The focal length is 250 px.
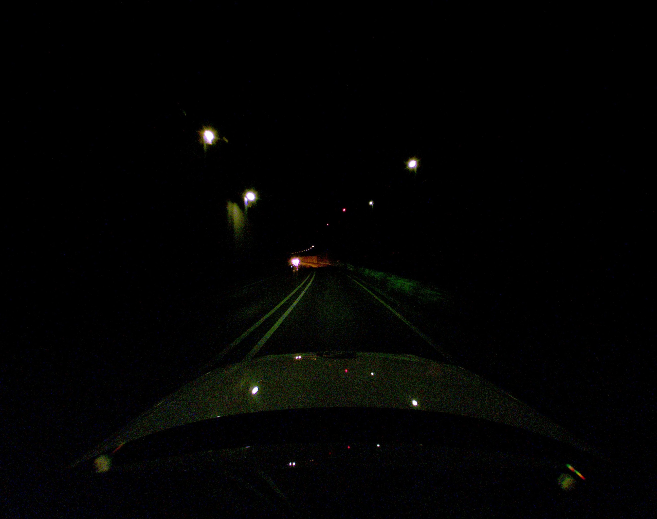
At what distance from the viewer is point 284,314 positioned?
6611 mm

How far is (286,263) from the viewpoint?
4453 cm

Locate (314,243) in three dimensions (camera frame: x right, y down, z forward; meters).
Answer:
(-4.18, -3.21, 54.91)

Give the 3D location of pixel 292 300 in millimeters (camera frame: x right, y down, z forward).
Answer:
(-1453, 1505, 8766)

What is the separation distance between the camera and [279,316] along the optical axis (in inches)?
247

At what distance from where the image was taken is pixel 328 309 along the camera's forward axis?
7.33 metres

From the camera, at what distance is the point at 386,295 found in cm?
958

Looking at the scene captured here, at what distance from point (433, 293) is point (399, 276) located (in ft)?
10.6

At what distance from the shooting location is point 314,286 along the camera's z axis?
45.0 feet

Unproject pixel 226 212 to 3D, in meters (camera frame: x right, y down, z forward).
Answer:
(-7.41, -3.12, 17.15)

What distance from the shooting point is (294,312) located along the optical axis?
6863mm

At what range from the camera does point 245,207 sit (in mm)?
21203

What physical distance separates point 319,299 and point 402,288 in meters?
3.10

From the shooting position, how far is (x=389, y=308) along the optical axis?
24.1 feet
